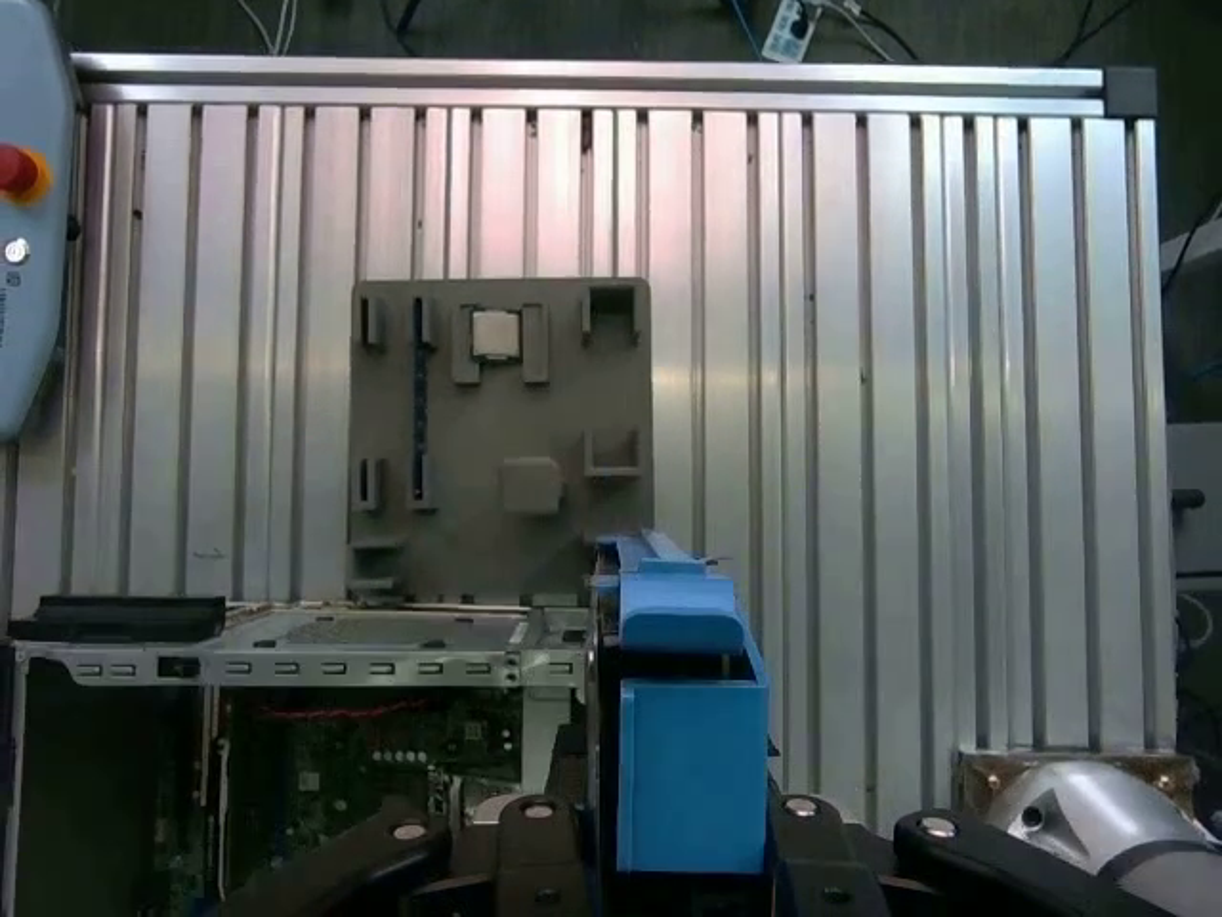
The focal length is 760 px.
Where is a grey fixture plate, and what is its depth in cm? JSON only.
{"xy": [501, 430], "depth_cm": 52.0}
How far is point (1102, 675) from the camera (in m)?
0.528
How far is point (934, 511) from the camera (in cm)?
53.3
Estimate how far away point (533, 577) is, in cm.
51.8
